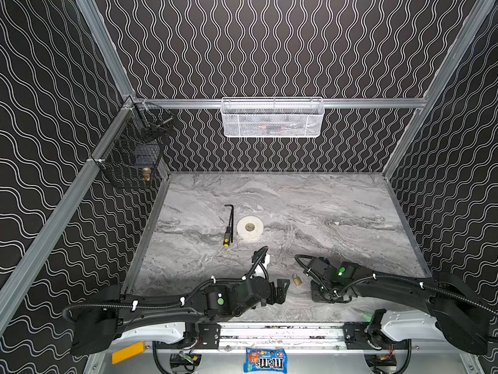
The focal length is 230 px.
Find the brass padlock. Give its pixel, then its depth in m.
(298, 281), 0.874 m
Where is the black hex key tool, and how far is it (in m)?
(229, 232), 0.989 m
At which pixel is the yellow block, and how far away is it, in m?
(138, 348), 0.725 m
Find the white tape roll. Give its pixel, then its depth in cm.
(242, 232), 99.5 cm
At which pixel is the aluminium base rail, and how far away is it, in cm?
(231, 336), 77.0 cm
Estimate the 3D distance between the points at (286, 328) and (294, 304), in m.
0.08
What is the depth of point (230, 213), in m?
1.06
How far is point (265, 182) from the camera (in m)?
1.18
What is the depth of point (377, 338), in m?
0.65
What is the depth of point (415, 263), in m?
0.92
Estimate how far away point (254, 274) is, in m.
0.66
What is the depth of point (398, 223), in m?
1.03
